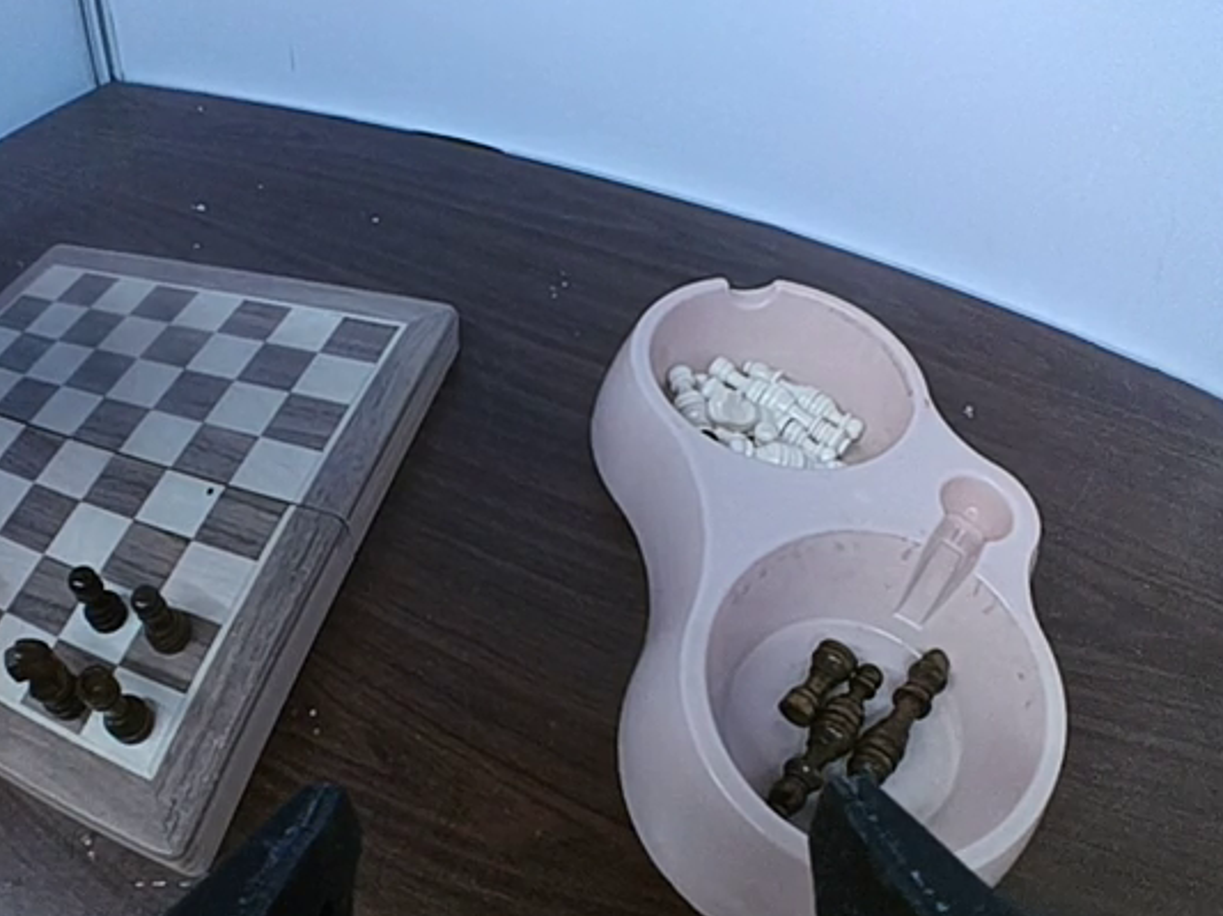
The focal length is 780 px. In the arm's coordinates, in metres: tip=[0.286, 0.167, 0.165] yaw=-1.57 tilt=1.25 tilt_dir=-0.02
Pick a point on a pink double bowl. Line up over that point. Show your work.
Pink double bowl: pixel (896, 554)
Where the gripper would land: below the image
Gap right in the image ≈ 0.124 m
Gap up in the image ≈ 0.132 m
Image right, in the arm's axes = (cos(yaw), sin(yaw)) = (cos(-1.57), sin(-1.57)) = (0.001, -1.000)
Image up, in the arm's axes = (-sin(yaw), cos(yaw)) = (1.000, 0.001)
Move = gap right * image right + gap up * image up = 0.124 * (0.001, -1.000) + 0.132 * (1.000, 0.001) = (0.132, -0.124) m
Target = tip + move = (0.286, 0.167) + (0.132, -0.124) = (0.418, 0.043) m
Length of the move = sqrt(0.132^2 + (-0.124)^2) = 0.181 m
Already lined up (within 0.02 m)? 0.181 >= 0.02, so no
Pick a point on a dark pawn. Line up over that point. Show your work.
Dark pawn: pixel (127, 715)
Where the gripper would land: below the image
Gap right in the image ≈ -0.142 m
Gap up in the image ≈ 0.060 m
Image right, in the arm's axes = (cos(yaw), sin(yaw)) = (cos(-1.57), sin(-1.57)) = (0.001, -1.000)
Image up, in the arm's axes = (-sin(yaw), cos(yaw)) = (1.000, 0.001)
Move = gap right * image right + gap up * image up = -0.142 * (0.001, -1.000) + 0.060 * (1.000, 0.001) = (0.060, 0.142) m
Target = tip + move = (0.286, 0.167) + (0.060, 0.142) = (0.346, 0.309) m
Length of the move = sqrt(0.060^2 + 0.142^2) = 0.154 m
Already lined up (within 0.02 m)? 0.154 >= 0.02, so no
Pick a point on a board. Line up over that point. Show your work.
Board: pixel (191, 430)
Where the gripper would land: below the image
Gap right in the image ≈ -0.165 m
Gap up in the image ≈ 0.198 m
Image right, in the arm's axes = (cos(yaw), sin(yaw)) = (cos(-1.57), sin(-1.57)) = (0.001, -1.000)
Image up, in the arm's axes = (-sin(yaw), cos(yaw)) = (1.000, 0.001)
Move = gap right * image right + gap up * image up = -0.165 * (0.001, -1.000) + 0.198 * (1.000, 0.001) = (0.198, 0.165) m
Target = tip + move = (0.286, 0.167) + (0.198, 0.165) = (0.484, 0.332) m
Length of the move = sqrt(0.198^2 + 0.165^2) = 0.258 m
Already lined up (within 0.02 m)? 0.258 >= 0.02, so no
